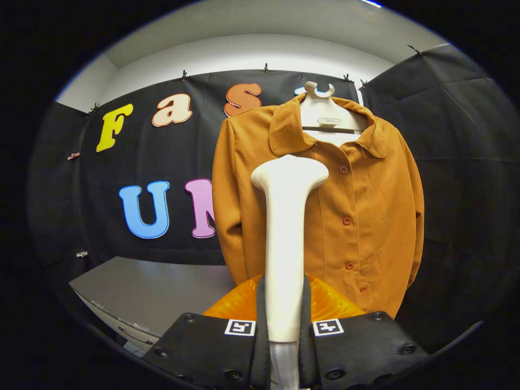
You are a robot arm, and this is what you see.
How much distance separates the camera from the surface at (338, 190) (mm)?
282
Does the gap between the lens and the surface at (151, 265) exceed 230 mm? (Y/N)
Y
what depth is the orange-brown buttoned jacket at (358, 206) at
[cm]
27.9
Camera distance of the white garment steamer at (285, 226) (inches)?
5.1
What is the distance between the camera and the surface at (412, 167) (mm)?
289
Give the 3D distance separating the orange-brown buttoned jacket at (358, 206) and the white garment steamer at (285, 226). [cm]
21.5
